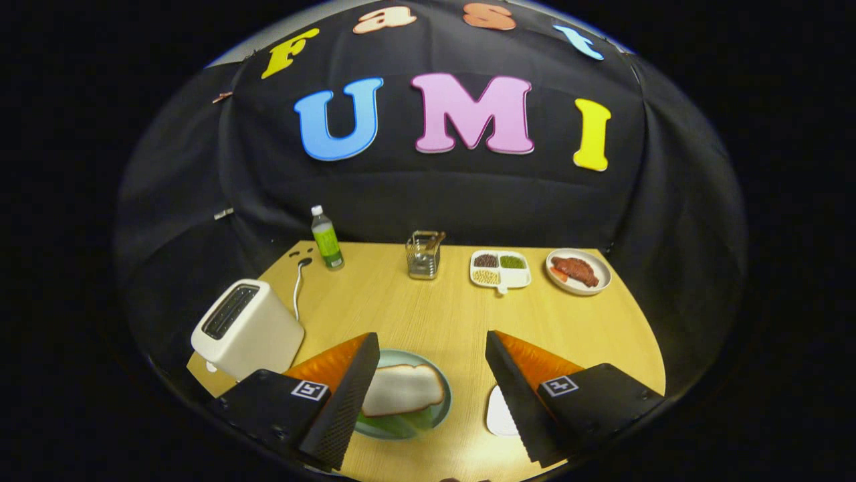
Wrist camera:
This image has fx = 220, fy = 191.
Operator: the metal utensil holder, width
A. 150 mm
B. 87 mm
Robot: B
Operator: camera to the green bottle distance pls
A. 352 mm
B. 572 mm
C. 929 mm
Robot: B
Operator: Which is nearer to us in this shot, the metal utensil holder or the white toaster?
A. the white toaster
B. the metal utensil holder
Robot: A
